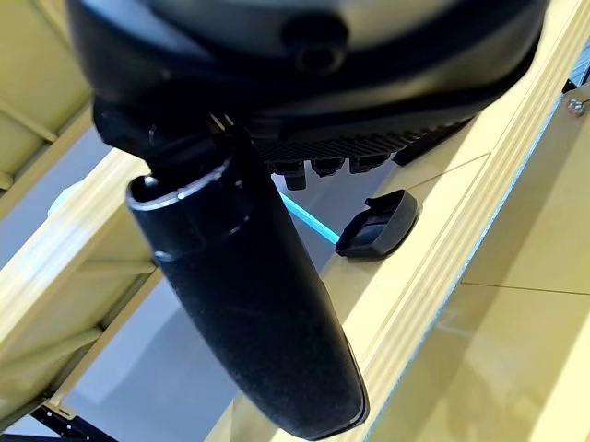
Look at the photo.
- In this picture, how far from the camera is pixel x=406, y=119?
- 0.063 meters
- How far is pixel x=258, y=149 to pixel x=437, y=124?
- 0.043 meters
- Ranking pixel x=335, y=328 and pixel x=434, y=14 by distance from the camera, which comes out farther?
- pixel x=335, y=328
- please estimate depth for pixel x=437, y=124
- 0.066 meters
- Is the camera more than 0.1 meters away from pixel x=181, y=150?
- no
